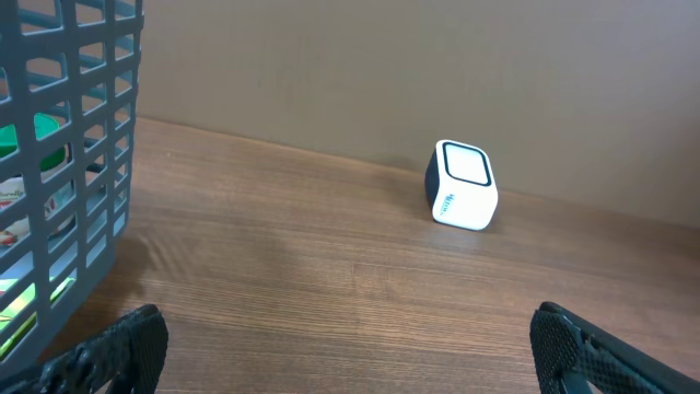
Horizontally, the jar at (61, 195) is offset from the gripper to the left.
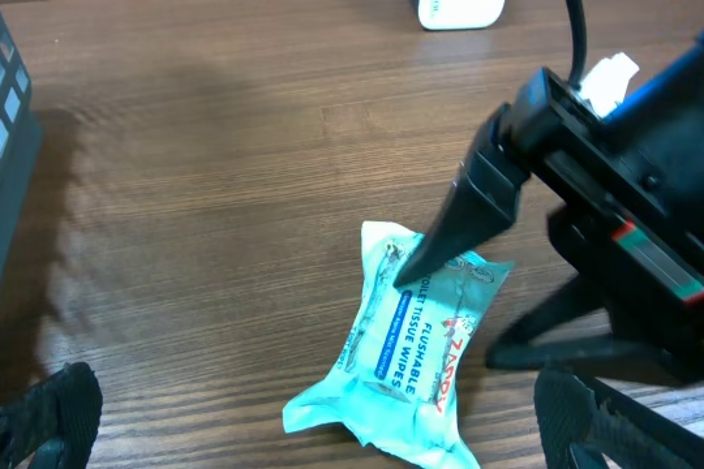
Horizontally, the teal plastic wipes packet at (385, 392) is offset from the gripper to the right.
